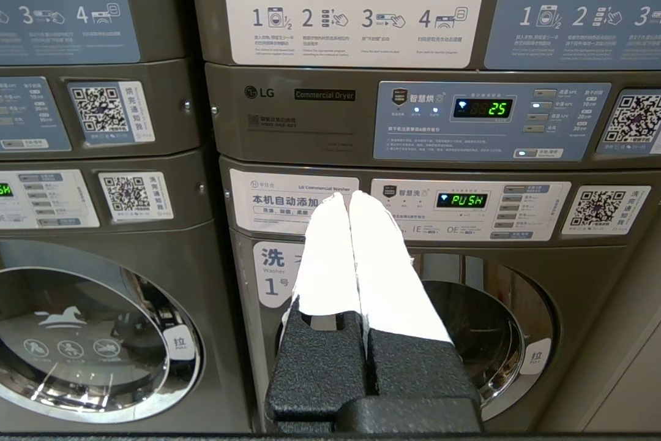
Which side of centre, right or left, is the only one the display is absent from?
Left
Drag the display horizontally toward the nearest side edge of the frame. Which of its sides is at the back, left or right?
Left
